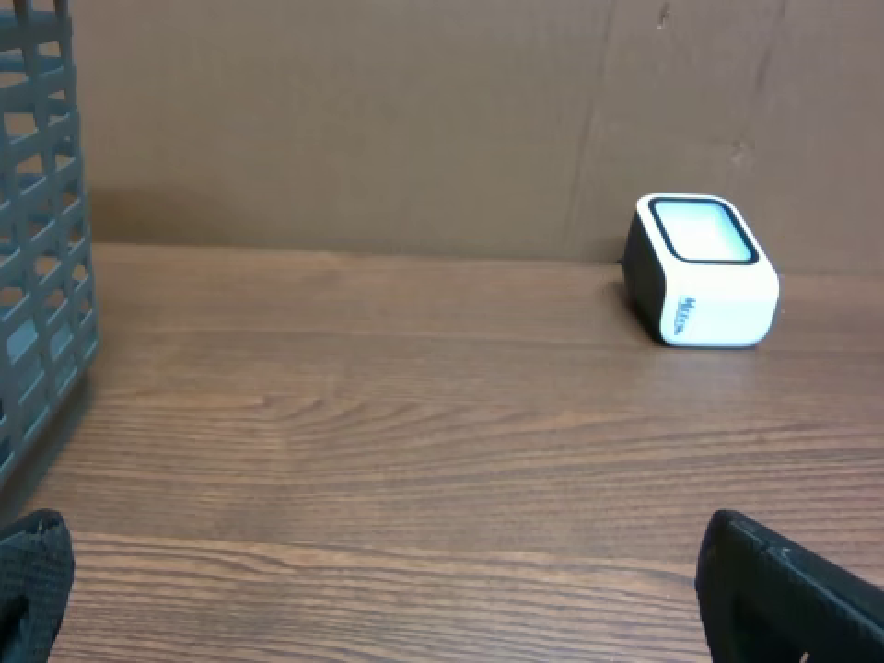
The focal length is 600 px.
How far is the fingertip position from the scanner? 17.5 inches away.
